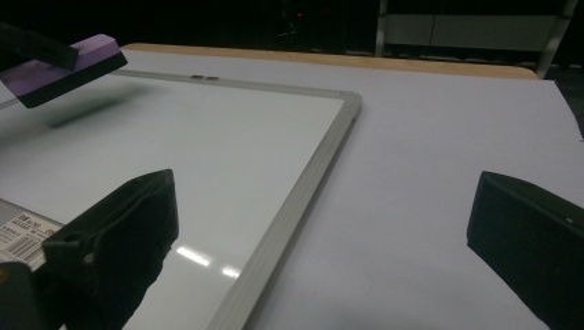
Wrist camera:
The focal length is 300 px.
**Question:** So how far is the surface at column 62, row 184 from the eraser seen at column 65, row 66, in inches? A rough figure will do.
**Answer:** 5

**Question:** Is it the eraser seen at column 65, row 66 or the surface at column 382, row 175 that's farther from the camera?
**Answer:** eraser seen at column 65, row 66

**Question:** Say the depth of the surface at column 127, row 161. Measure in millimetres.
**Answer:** 271

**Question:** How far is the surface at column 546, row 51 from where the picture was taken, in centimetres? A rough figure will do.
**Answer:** 132

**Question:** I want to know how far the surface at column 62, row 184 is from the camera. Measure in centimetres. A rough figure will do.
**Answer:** 25

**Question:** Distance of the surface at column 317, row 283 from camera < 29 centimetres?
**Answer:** yep

